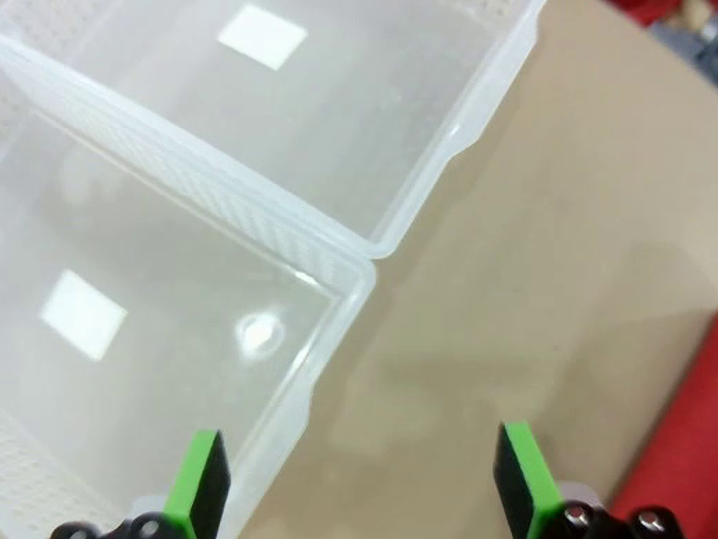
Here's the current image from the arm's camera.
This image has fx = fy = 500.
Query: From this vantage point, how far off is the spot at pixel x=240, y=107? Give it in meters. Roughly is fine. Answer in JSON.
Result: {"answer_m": 0.29}
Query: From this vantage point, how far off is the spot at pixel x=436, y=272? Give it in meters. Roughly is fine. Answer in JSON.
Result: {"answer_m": 0.28}
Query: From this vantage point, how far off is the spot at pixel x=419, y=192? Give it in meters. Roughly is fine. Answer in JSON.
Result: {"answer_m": 0.21}
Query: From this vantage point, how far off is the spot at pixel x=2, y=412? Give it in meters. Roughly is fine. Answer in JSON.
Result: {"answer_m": 0.26}
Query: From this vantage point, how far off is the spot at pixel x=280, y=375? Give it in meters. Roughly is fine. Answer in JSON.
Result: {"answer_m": 0.27}
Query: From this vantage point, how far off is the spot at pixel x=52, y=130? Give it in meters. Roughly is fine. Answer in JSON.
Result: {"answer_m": 0.29}
